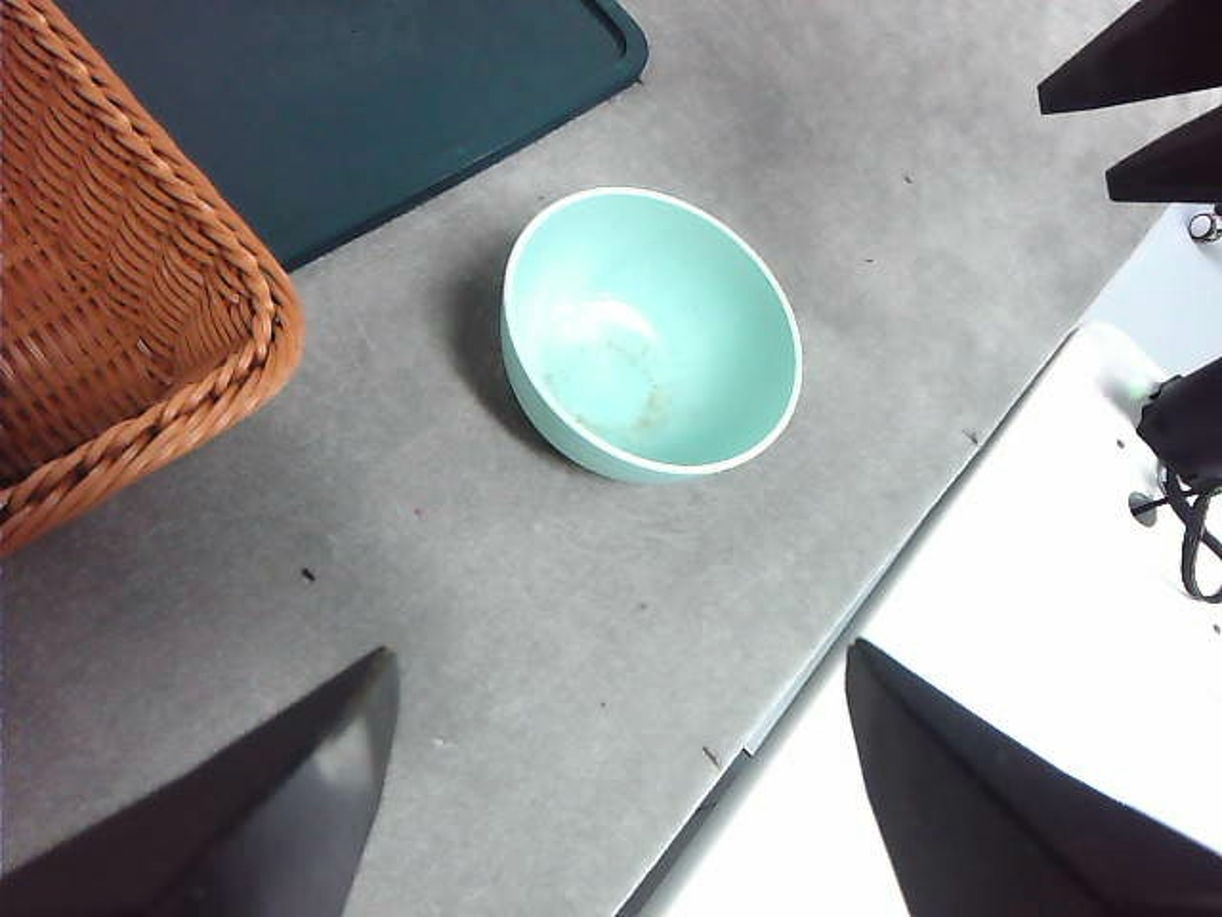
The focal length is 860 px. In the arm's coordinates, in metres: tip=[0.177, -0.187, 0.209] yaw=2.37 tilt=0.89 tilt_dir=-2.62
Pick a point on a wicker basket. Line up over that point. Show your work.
Wicker basket: pixel (149, 319)
Going straight down, the gripper lands at: (443, 813)
Error right in the image: about -0.115 m
Error up in the image: about 0.147 m
Image right, in the arm's axes = (cos(yaw), sin(yaw)) = (cos(2.37), sin(2.37)) = (-0.717, 0.697)
Image up, in the arm's axes = (-sin(yaw), cos(yaw)) = (-0.697, -0.717)
Move = error right * image right + error up * image up = -0.115 * (-0.717, 0.697) + 0.147 * (-0.697, -0.717) = (-0.020, -0.186) m
Target = tip + move = (0.177, -0.187) + (-0.020, -0.186) = (0.157, -0.373) m
Length of the move = sqrt((-0.020)^2 + (-0.186)^2) = 0.187 m
Lined up before moving (within 0.02 m)? 0.187 >= 0.02, so no
